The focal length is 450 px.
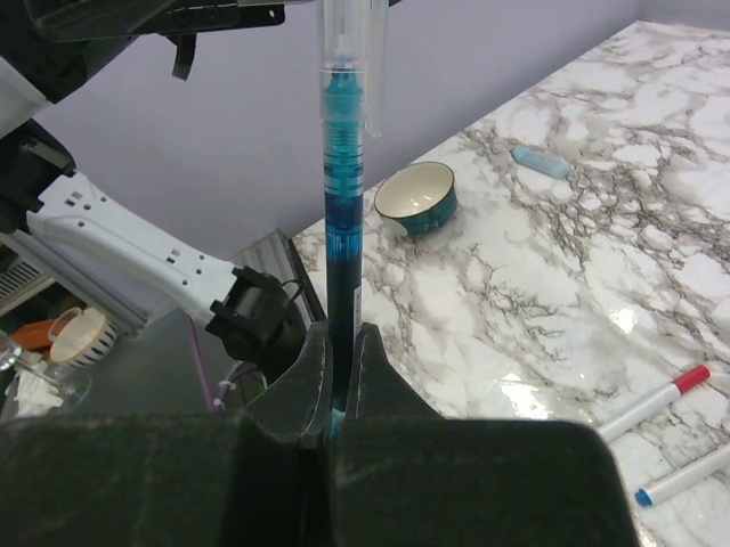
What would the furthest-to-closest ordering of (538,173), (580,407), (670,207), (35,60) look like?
(538,173)
(670,207)
(580,407)
(35,60)

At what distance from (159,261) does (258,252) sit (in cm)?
33.2

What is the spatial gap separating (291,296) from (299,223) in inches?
7.36

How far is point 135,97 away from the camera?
60.5 centimetres

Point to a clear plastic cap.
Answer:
[345, 46]

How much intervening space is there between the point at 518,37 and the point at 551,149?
9.44 inches

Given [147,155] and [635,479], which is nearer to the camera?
[635,479]

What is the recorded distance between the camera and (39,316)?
223.4cm

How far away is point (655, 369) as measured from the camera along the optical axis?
398mm

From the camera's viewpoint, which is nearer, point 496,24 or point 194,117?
point 194,117

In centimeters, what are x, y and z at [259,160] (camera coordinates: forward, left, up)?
(71.7, 17.4, 18.6)

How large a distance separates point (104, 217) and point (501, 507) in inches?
19.31

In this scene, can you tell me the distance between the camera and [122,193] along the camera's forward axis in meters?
0.674

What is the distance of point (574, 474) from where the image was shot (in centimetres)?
3.2

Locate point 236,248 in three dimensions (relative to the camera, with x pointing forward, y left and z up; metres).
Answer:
(0.799, 0.235, 0.048)

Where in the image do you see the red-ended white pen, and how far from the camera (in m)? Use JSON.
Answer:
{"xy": [651, 401], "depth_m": 0.377}

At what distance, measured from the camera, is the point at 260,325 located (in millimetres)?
481

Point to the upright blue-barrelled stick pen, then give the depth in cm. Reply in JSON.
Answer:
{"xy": [340, 218], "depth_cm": 11.0}

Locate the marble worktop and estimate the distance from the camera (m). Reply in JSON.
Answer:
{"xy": [548, 285], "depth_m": 0.500}

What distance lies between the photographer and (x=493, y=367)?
1.525ft

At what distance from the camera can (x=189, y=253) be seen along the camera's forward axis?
0.473 meters
